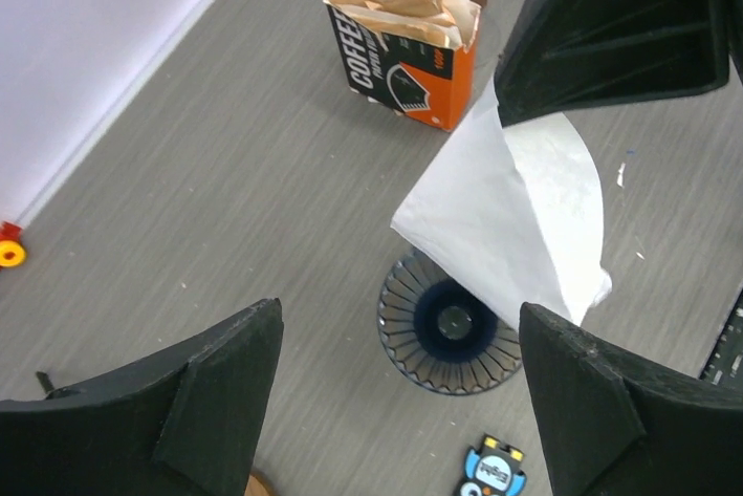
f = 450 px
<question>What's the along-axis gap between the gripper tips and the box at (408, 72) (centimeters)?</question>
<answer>33.7</answer>
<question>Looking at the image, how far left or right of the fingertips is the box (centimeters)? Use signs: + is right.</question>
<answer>+0.4</answer>
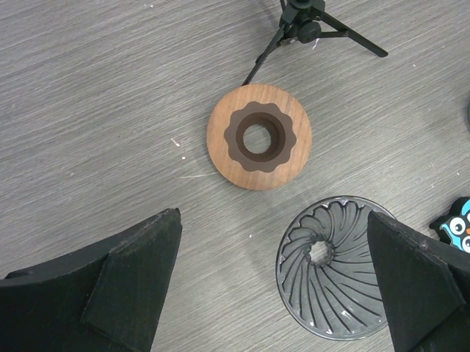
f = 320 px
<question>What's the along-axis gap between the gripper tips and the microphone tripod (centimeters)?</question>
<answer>19.3</answer>
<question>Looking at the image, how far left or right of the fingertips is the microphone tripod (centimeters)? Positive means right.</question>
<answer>+2.4</answer>
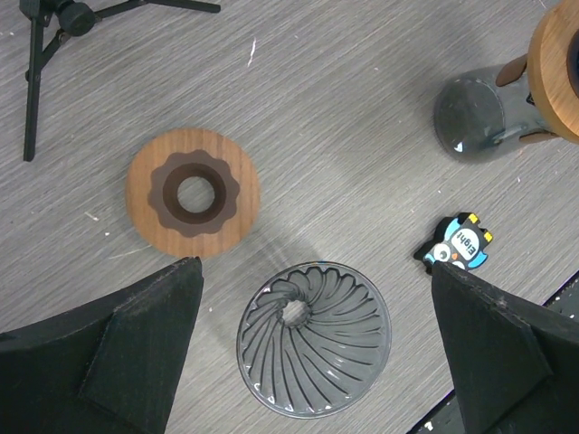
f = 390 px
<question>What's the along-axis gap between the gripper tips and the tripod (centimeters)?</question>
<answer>17.4</answer>
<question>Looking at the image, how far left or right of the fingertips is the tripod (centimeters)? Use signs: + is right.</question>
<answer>-15.2</answer>
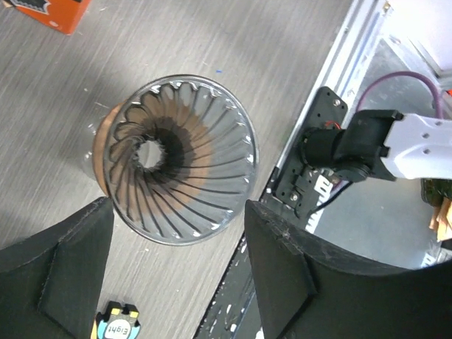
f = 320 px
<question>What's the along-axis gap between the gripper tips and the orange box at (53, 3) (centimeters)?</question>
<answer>21.2</answer>
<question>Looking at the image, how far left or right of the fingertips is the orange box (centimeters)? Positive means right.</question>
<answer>-11.4</answer>
